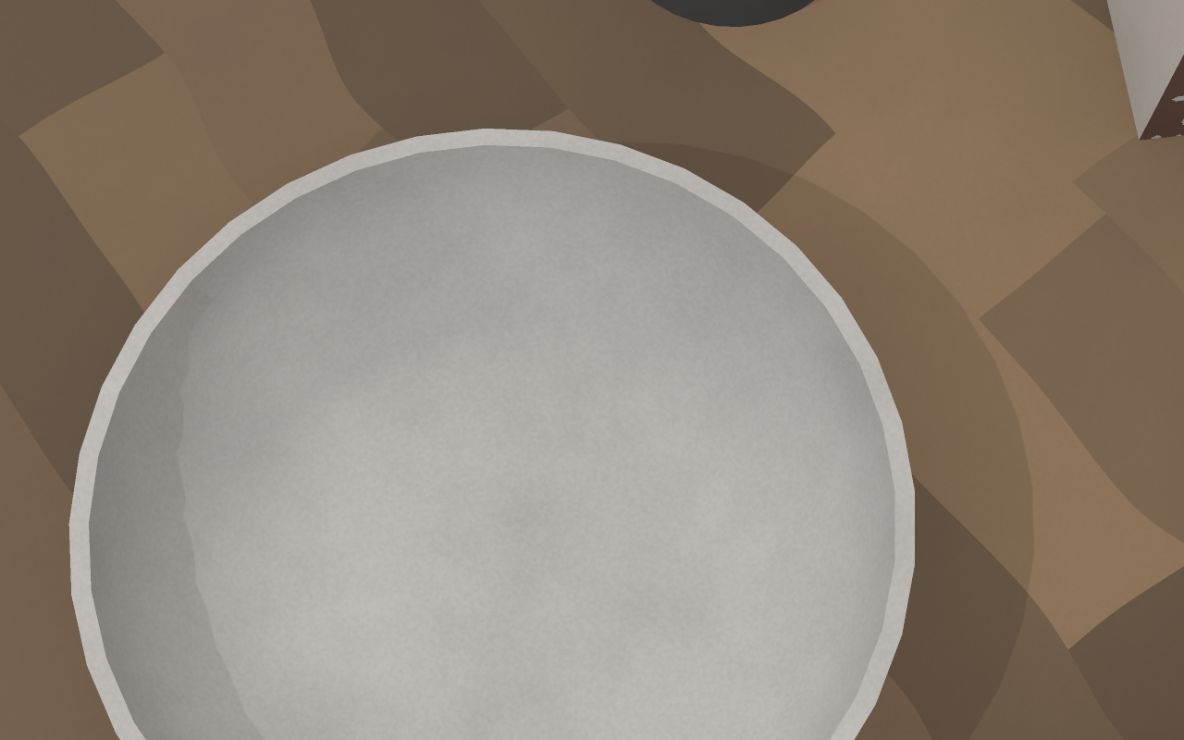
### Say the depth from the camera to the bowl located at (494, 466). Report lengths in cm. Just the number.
34.0

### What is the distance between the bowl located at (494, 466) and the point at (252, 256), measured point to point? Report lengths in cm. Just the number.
5.3

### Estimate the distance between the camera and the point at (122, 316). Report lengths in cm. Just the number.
35.5

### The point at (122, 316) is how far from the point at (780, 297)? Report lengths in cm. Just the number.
11.6

